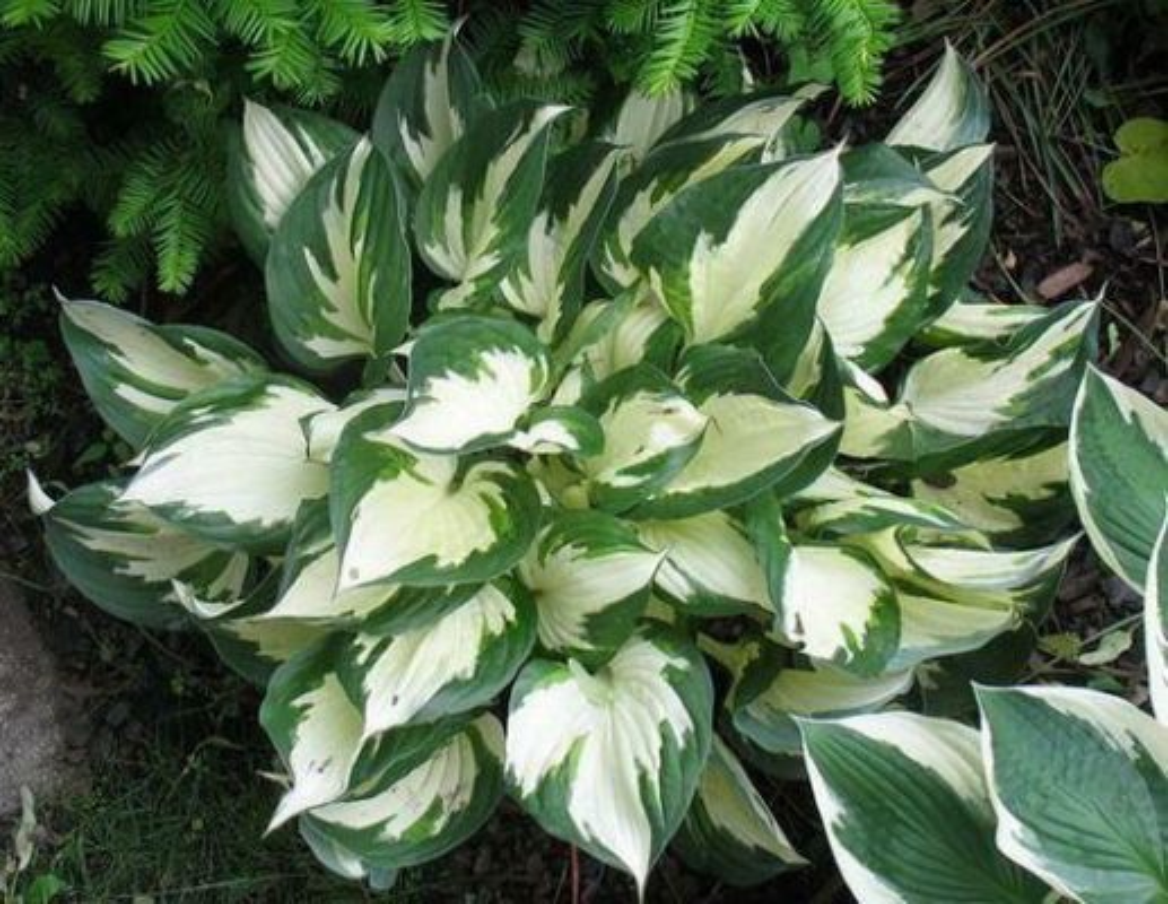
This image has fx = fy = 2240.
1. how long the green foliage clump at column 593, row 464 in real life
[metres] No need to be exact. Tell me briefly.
close to 0.6 m
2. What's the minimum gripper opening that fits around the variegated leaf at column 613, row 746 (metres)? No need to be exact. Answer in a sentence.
It's about 0.1 m across.
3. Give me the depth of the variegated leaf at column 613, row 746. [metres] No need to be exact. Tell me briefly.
Roughly 1.2 m from the viewpoint.
